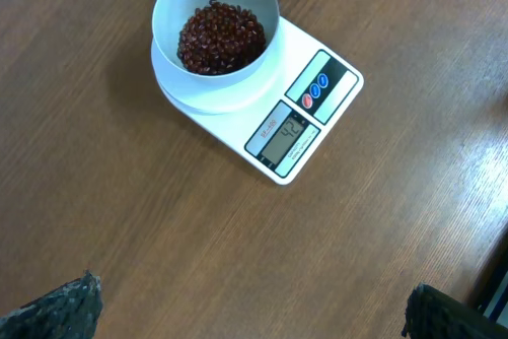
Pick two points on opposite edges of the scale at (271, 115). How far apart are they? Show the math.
True size ~ 15.4 cm
Opposite edges: (208, 130), (289, 21)
Size in the image = sqrt((289 - 208)**2 + (130 - 21)**2) = 136 px
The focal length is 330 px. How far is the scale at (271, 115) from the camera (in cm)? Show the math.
Distance from the camera = focal length * true size / size in the image = 330 * 15.4 / 136 = 37.4 cm
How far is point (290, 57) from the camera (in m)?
0.362
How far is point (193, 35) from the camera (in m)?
0.344
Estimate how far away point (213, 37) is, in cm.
34.0
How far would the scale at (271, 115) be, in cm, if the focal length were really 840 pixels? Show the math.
Distance from the camera = focal length * true size / size in the image = 840 * 15.4 / 136 = 95.1 cm
